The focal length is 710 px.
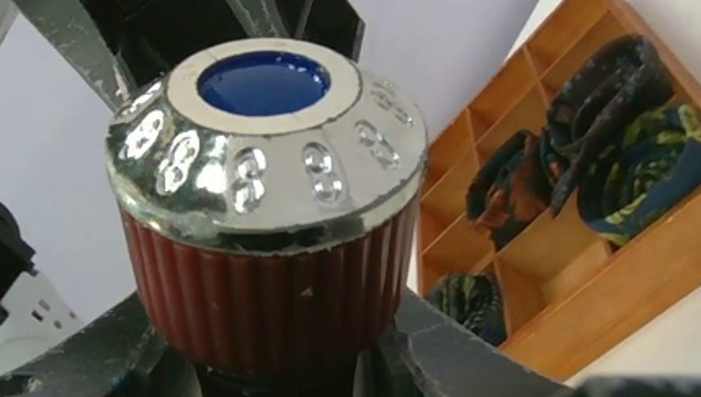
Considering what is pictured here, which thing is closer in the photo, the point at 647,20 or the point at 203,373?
the point at 203,373

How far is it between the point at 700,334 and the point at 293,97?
0.389 metres

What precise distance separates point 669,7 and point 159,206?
2.086 feet

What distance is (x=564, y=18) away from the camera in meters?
0.677

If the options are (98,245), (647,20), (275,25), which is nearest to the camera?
(275,25)

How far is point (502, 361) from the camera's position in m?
0.085

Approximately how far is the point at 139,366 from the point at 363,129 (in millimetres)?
37

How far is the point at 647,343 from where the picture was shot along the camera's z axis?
1.428 feet

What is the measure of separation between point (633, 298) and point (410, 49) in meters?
0.493

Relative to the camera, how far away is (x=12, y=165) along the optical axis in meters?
0.721

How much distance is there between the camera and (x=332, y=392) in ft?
0.315

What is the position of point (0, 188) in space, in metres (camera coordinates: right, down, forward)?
(-0.373, -0.010, 0.720)

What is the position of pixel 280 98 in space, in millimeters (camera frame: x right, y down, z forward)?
(-8, -12, 81)

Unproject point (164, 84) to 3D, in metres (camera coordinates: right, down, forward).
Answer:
(-0.023, -0.014, 0.083)

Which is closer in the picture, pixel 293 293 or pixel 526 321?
pixel 293 293

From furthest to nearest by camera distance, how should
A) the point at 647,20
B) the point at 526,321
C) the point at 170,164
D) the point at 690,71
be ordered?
the point at 647,20 → the point at 690,71 → the point at 526,321 → the point at 170,164

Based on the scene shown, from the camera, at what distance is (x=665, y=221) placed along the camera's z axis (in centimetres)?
40.1

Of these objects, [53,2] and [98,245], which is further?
[98,245]

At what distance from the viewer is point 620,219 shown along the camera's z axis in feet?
1.357

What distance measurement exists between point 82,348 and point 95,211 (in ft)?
2.331

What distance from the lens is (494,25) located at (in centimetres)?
88.5

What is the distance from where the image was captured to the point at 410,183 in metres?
0.079

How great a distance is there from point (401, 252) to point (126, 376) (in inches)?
1.34
